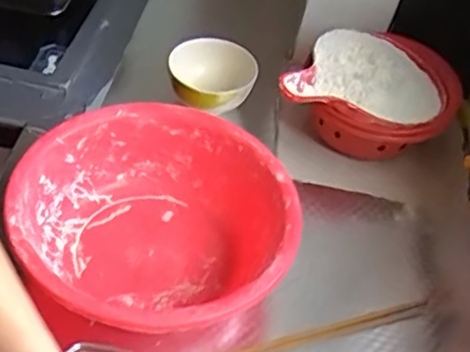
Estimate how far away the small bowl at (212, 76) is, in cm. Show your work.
Edge pixels: (167, 71), (258, 71)
True span: about 11.7 cm
Apparent span = 258 - 167 = 91 px
Focal length: about 620 px
Depth = focal length * true span / apparent span = 620 * 11.7 / 91 = 79.7 cm
